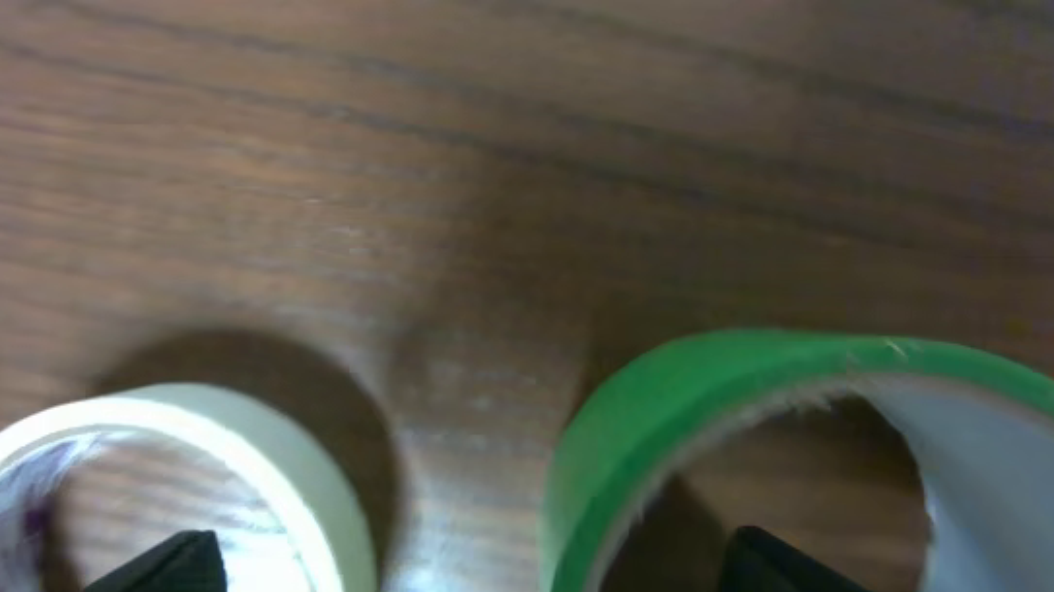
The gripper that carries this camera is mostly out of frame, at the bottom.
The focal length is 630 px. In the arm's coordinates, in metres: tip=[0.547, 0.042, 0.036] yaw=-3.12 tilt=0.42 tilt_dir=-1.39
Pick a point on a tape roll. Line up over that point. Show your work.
Tape roll: at (998, 427)
Going straight down, the gripper lands at: (482, 500)
Offset right in the image ≈ 0.078 m
Offset up in the image ≈ 0.023 m
Image right, in the arm's axes = (cos(yaw), sin(yaw)) = (cos(-3.12), sin(-3.12)) = (-1.000, -0.022)
Image up, in the arm's axes = (-sin(yaw), cos(yaw)) = (0.022, -1.000)
Move = offset right × image right + offset up × image up = 0.078 × (-1.000, -0.022) + 0.023 × (0.022, -1.000) = (-0.077, -0.025) m
New position = tip + move = (0.547, 0.042) + (-0.077, -0.025) = (0.470, 0.017) m
Distance to move = √((-0.077)² + (-0.025)²) = 0.081 m
Lined up before moving (within 0.02 m)? 0.081 ≥ 0.02, so no
